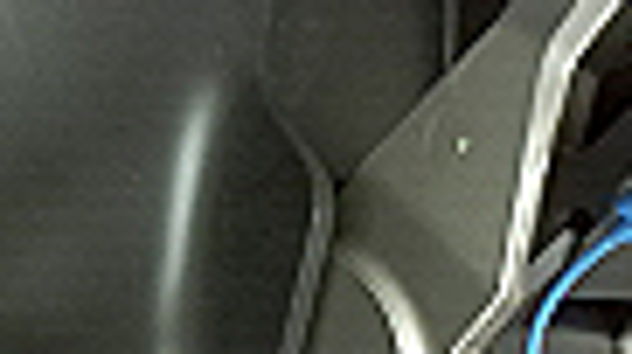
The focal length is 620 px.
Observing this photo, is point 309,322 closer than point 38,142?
No

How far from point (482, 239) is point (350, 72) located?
0.558ft

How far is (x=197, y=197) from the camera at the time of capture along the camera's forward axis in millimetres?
232

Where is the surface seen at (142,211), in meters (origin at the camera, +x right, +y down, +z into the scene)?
(-0.063, 0.012, 0.221)

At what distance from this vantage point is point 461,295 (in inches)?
8.18

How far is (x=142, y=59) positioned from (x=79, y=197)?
56 mm

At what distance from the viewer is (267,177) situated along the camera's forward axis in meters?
0.233

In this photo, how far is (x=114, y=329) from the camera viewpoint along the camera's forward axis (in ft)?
0.696

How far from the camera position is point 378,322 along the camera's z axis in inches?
8.46

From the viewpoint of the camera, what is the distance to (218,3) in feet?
0.816

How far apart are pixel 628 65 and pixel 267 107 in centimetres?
12.5

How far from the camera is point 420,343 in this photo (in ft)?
0.684

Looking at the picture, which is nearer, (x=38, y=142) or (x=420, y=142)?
(x=38, y=142)

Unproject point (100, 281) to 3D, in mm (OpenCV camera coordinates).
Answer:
(-75, 36, 209)

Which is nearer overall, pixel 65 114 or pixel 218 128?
pixel 65 114

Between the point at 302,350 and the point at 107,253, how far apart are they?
0.082 m

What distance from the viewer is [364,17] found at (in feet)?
1.210

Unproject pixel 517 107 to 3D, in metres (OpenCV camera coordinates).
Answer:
(0.066, -0.023, 0.223)

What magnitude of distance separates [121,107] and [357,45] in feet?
0.588

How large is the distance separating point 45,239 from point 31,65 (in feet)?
0.185

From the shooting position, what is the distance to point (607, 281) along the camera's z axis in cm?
25.1
